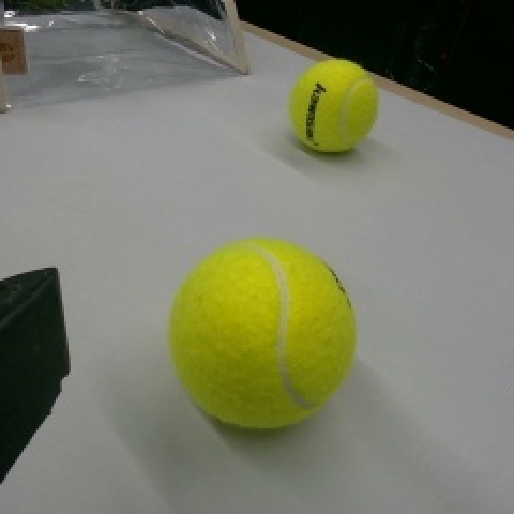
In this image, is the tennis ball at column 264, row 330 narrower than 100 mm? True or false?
true
